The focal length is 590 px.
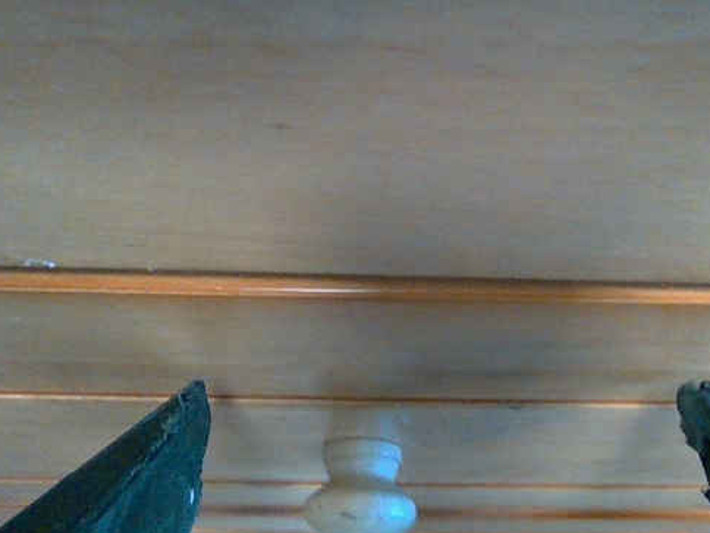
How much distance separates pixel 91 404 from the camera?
0.12 m

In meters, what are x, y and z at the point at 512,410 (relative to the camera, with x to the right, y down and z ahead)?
(0.031, 0.028, 0.112)

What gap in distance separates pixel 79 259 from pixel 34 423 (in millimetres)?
66

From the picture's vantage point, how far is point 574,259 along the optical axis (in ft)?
0.23

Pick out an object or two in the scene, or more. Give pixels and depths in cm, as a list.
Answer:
- knob (361, 507): 12.1 cm

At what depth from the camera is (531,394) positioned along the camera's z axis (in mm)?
105

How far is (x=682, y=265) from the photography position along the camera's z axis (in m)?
0.07

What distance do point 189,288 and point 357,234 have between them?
26mm

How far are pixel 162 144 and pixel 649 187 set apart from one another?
0.05 m

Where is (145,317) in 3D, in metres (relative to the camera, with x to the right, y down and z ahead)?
(-0.030, 0.008, 0.087)

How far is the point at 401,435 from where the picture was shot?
0.12 metres

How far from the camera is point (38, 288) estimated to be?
0.270 ft

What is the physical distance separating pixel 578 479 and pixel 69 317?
12.7cm

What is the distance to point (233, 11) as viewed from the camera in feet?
0.17

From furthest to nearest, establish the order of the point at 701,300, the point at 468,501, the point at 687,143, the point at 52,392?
the point at 468,501 > the point at 52,392 > the point at 701,300 > the point at 687,143

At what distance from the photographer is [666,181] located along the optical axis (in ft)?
0.20

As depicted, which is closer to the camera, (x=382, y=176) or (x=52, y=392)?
(x=382, y=176)

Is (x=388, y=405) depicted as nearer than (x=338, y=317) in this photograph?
No
